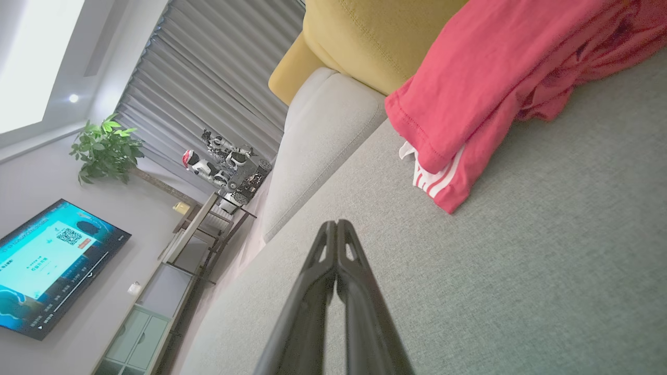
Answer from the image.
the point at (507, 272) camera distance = 161 mm.
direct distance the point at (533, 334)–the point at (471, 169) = 117 mm.
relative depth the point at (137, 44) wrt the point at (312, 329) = 2950 mm.
